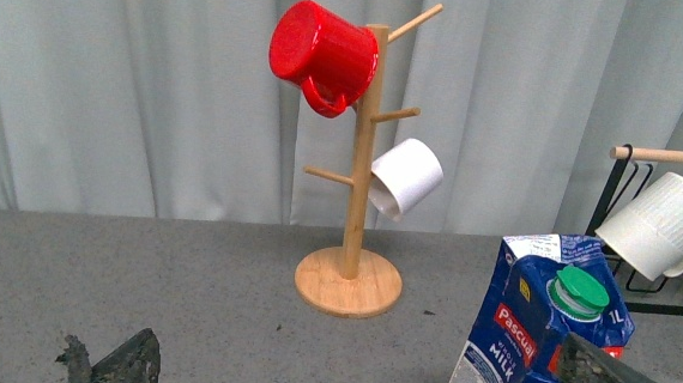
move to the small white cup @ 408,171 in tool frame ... right by 9 centimetres, down by 10 centimetres, forward by 40 centimetres
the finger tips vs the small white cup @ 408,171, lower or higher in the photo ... lower
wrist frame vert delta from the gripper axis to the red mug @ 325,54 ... up by 2 centimetres
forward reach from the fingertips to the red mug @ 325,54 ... 33 centimetres
